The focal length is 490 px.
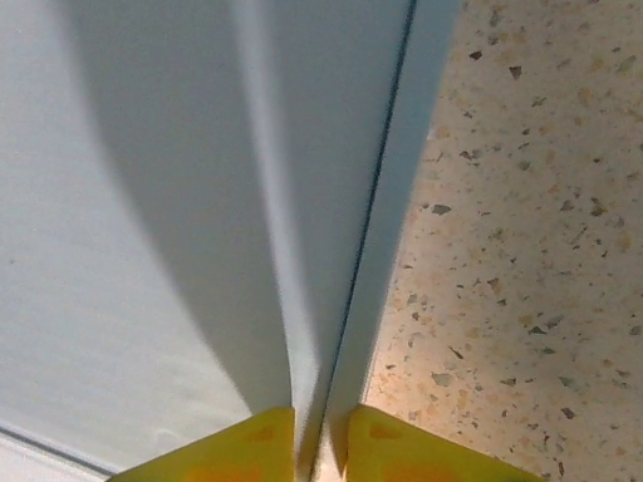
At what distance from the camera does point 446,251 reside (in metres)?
0.109

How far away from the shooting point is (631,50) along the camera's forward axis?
94 mm

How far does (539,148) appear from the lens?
0.101 meters

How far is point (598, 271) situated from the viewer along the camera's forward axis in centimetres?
10.1

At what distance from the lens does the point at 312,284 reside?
0.097 meters

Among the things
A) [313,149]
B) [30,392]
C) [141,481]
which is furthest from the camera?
[30,392]

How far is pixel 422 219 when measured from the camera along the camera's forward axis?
109 mm

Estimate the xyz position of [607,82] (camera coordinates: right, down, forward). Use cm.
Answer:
(5.5, -3.1, 9.6)

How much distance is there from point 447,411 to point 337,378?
0.107 ft

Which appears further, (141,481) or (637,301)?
(637,301)

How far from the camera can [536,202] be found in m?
0.102

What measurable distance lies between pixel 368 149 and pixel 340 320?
0.034m

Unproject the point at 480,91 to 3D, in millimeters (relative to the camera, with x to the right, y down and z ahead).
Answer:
(33, -31, 102)

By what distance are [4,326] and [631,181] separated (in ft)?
0.496

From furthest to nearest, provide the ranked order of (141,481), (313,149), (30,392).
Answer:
(30,392)
(313,149)
(141,481)

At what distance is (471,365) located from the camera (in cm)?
11.1

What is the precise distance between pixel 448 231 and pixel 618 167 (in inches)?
1.37

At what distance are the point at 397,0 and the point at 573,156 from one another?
46 millimetres

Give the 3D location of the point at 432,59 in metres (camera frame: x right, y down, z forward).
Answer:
(0.022, -0.036, 0.098)

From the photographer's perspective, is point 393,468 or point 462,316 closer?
point 393,468

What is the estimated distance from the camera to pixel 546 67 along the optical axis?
98 mm

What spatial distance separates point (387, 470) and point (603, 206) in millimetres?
69

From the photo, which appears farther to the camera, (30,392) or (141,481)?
(30,392)
